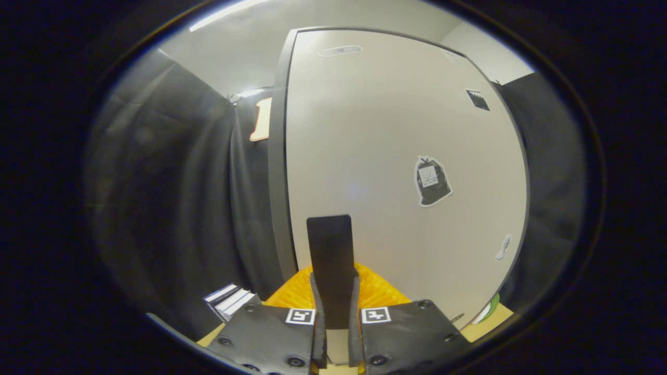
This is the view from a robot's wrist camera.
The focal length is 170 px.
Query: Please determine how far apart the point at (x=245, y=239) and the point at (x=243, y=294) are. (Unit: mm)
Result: About 304mm
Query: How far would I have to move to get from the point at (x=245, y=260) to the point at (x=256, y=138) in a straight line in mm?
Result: About 608mm
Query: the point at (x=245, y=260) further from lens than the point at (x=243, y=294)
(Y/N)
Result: Y
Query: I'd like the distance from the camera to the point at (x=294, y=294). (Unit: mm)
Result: About 86mm
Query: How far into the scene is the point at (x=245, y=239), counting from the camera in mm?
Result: About 611mm
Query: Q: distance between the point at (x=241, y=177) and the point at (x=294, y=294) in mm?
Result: About 694mm
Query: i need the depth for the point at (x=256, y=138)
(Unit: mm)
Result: About 642mm
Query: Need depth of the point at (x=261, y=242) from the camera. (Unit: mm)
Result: About 609mm
